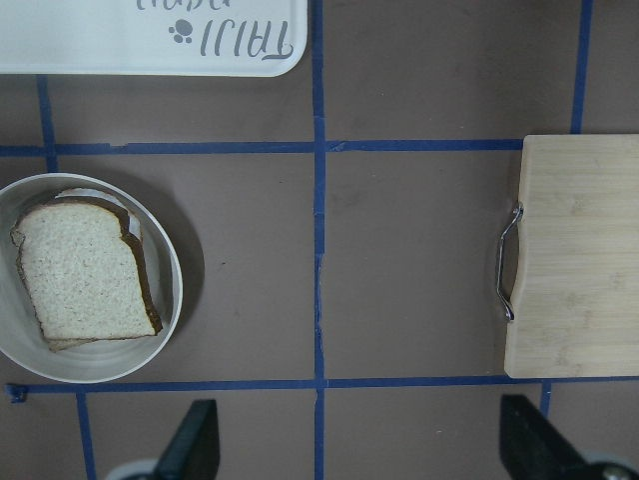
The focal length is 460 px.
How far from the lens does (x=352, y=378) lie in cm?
47.8

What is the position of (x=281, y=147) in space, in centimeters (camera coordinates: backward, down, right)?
(-42.8, -8.5, -3.7)

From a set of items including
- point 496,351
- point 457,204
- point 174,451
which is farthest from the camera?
point 496,351

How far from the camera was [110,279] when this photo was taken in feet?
1.329

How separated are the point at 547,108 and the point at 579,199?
89 millimetres

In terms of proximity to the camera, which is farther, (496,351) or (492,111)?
(496,351)

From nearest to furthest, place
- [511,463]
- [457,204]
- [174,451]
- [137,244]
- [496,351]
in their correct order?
[174,451]
[511,463]
[137,244]
[457,204]
[496,351]

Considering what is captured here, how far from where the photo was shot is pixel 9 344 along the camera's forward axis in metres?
0.446

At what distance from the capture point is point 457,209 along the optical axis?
44.3cm

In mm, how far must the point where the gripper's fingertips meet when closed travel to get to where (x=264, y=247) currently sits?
299

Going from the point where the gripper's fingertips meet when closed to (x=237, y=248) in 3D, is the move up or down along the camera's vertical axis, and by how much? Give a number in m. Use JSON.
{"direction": "up", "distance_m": 0.049}

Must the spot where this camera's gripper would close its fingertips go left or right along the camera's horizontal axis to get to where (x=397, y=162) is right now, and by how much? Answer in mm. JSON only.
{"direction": "right", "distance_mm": 59}

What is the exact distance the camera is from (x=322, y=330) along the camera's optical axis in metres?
0.467

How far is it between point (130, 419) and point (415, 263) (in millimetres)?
336

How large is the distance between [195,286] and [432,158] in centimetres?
25.9

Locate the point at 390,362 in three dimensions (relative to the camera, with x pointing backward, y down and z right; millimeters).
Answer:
(-475, 125, 71)

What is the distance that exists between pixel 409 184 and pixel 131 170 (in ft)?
0.852

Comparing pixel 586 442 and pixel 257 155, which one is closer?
pixel 257 155

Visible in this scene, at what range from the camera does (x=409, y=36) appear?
1.346 ft

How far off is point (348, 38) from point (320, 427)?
38.4 cm

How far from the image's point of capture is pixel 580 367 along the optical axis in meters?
0.466

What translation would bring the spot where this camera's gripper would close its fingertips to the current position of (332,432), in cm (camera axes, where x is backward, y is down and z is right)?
(-33.0, 14.5, 0.0)

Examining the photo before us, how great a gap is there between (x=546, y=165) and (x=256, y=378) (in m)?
0.347

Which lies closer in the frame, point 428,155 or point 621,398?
point 428,155

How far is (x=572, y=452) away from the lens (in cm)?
11.1

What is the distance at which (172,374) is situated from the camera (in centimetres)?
47.4

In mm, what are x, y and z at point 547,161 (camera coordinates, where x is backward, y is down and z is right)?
(-421, -71, 205)
